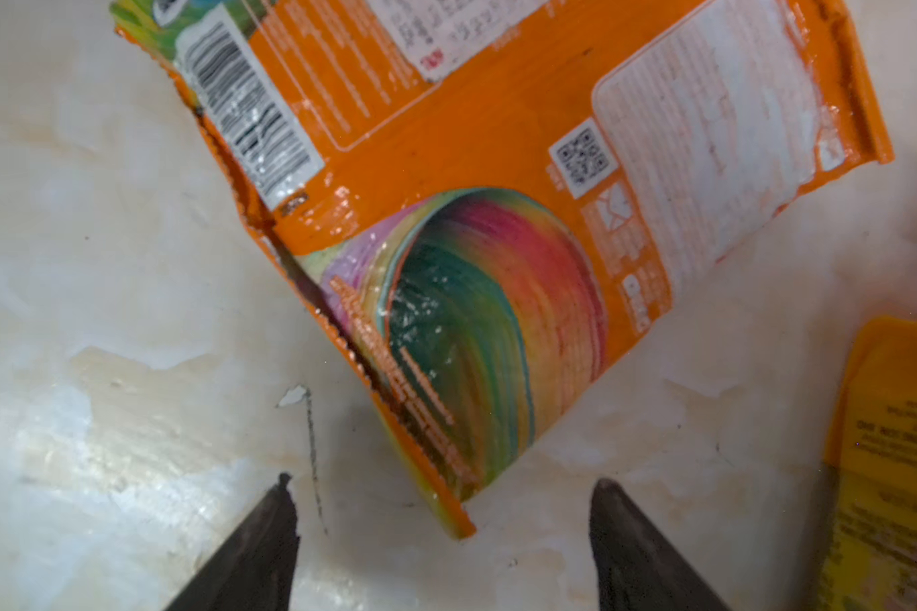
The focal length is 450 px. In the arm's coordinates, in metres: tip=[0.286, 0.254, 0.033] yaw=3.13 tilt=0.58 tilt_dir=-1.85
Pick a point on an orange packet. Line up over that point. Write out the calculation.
Orange packet: pixel (511, 147)
Spot straight below the gripper: (420, 467)
Gap right in the image: about 0.012 m
Gap up in the image: about 0.068 m
Image right, in the arm's axes = (cos(yaw), sin(yaw)) = (cos(3.13), sin(3.13)) = (-1.000, 0.012)
Image up, in the arm's axes = (-sin(yaw), cos(yaw)) = (-0.012, -1.000)
Move = gap right * image right + gap up * image up = 0.012 * (-1.000, 0.012) + 0.068 * (-0.012, -1.000) = (-0.013, -0.068) m
Target = tip + move = (0.286, 0.254) + (-0.013, -0.068) = (0.273, 0.186) m
Distance to move = sqrt((-0.013)^2 + (-0.068)^2) = 0.069 m
Already lined up (within 0.02 m)? 0.069 >= 0.02, so no
